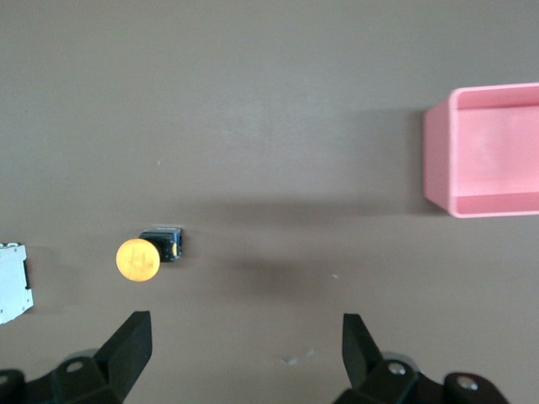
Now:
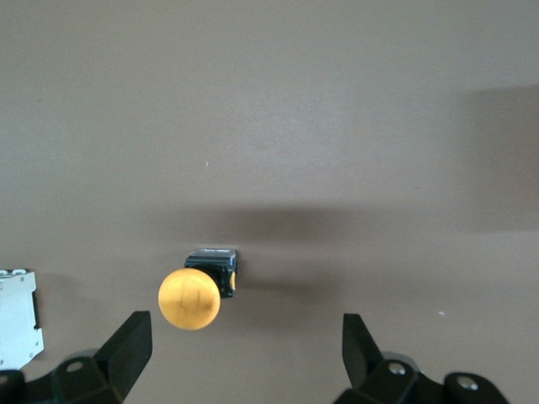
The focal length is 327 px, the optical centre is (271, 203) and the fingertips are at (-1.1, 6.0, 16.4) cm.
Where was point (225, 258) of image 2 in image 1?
[170, 233]
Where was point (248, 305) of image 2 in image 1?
[190, 269]
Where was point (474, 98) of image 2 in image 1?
[357, 117]
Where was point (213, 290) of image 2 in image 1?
[155, 253]
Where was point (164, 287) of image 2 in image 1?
[120, 251]
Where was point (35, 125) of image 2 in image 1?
[24, 130]
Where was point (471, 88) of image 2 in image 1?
[355, 109]
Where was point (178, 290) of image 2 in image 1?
[129, 253]
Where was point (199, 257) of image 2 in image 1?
[150, 233]
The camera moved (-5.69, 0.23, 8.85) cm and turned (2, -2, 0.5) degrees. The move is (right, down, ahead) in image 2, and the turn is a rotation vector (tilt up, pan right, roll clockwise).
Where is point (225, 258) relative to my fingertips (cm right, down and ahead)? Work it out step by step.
In image 1: (170, 233)
Lens distortion: small
Without the rotation = (170, 233) rotated by (-2, 2, -0.5) degrees = (182, 245)
Shift in x = 182 - 225 = -43 px
Pixels from centre = 182 - 271 = -89 px
Depth = (focal length * move right - pixels from centre * move ahead) / shift = (327 * (-5.69) - (-89) * 8.85) / (-43) = (-1860.63 - (-787.65)) / (-43) = -1072.98 / (-43) = 25.0 cm
Right of the camera = (x - centre x) * depth / focal length = (225 - 271) * 25.0 / 327 = -3.5 cm
Down from the camera = (y - centre y) * depth / focal length = (258 - 203) * 25.0 / 327 = 4.2 cm
Offset = (right, down, depth) - fingertips = (-3.5, 4.2, 25.0) - (-1.1, 6.0, 16.4) = (-2.4, -1.8, 8.6) cm
Between the fingers? no
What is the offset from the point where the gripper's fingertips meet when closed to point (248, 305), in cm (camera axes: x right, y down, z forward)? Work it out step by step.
In image 1: (190, 269)
Lens distortion: small
Without the rotation = (190, 269) rotated by (-2, 2, -0.5) degrees = (202, 281)
Shift in x = 202 - 248 = -46 px
Pixels from centre = 202 - 271 = -69 px
Depth = (focal length * move right - pixels from centre * move ahead) / shift = (327 * (-5.69) - (-69) * 8.85) / (-46) = (-1860.63 - (-610.65)) / (-46) = -1249.98 / (-46) = 27.2 cm
Right of the camera = (x - centre x) * depth / focal length = (248 - 271) * 27.2 / 327 = -1.9 cm
Down from the camera = (y - centre y) * depth / focal length = (305 - 203) * 27.2 / 327 = 8.5 cm
Offset = (right, down, depth) - fingertips = (-1.9, 8.5, 27.2) - (-1.1, 6.0, 16.4) = (-0.8, 2.5, 10.8) cm
Between the fingers? no
